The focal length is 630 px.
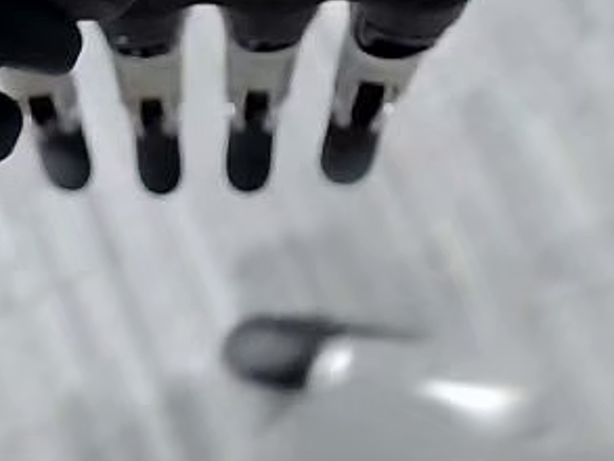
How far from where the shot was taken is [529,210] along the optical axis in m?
0.641

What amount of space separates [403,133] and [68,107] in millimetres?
515

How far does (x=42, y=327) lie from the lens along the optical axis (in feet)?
1.892

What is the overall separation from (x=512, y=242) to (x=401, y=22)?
0.542m

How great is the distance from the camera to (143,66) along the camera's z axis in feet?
0.448

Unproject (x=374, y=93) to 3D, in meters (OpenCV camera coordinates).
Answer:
(0.015, -0.032, 0.156)

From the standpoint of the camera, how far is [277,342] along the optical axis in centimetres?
59.5

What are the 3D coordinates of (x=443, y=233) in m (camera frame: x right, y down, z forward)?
(0.121, 0.004, 0.627)

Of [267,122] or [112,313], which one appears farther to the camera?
[112,313]

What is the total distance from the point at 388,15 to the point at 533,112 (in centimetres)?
57.9

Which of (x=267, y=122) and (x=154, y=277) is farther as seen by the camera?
(x=154, y=277)

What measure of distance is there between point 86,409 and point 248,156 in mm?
467

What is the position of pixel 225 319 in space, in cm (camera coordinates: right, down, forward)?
(-7.7, 8.4, 59.5)

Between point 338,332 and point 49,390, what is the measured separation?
0.281m

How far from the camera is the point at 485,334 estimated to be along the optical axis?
0.615 m

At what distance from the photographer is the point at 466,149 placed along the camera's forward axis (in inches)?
25.36

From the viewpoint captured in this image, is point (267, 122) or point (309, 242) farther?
point (309, 242)

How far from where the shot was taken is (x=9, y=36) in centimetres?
5.6

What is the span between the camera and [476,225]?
2.074ft

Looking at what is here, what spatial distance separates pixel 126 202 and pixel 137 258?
5.8 cm

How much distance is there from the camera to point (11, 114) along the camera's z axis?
0.196 feet
